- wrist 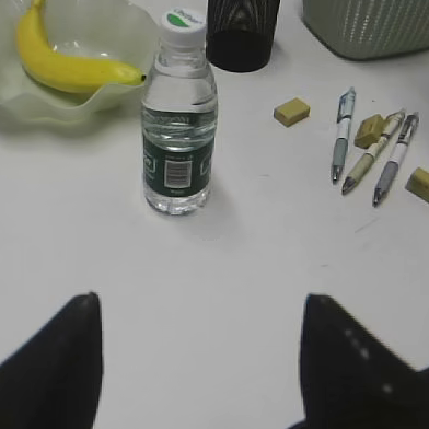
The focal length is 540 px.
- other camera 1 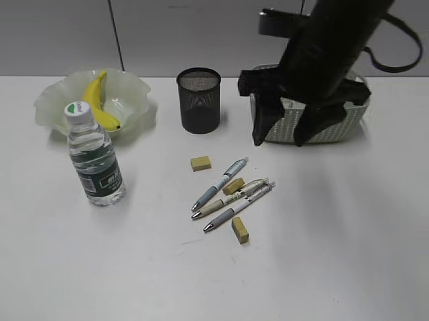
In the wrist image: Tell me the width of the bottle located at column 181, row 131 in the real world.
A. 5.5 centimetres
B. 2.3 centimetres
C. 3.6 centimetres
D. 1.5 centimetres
A
